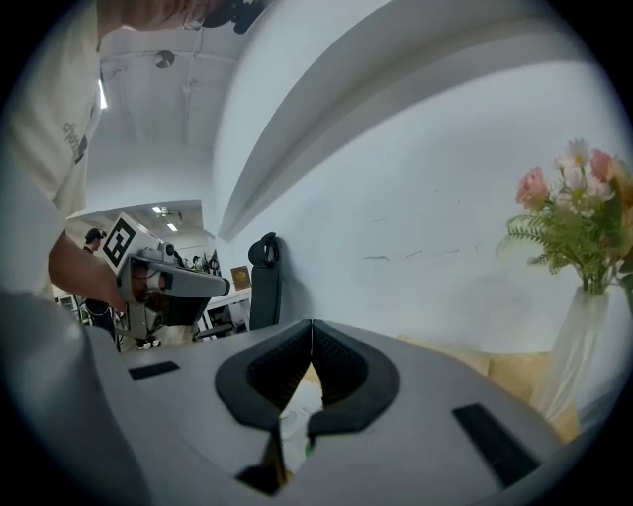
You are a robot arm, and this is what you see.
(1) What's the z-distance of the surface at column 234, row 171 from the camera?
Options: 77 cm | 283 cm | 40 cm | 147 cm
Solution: 77 cm
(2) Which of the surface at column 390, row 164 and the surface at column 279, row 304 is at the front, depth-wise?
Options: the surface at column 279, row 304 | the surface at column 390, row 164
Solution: the surface at column 390, row 164
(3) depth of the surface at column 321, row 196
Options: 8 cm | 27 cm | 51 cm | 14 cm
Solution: 51 cm
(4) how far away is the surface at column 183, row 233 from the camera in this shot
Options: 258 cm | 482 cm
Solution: 482 cm
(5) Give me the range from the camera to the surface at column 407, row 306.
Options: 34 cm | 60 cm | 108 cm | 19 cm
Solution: 34 cm
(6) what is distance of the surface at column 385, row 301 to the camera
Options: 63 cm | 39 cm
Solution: 39 cm
